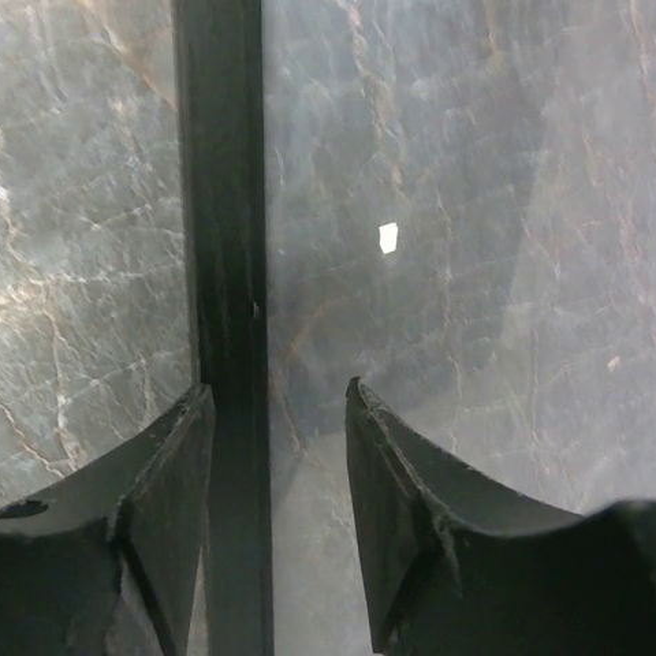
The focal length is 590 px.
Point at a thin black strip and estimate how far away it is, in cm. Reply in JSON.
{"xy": [220, 55], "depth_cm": 14.7}
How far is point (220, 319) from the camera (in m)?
0.165
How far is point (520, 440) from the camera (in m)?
0.206
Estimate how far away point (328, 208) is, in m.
0.165
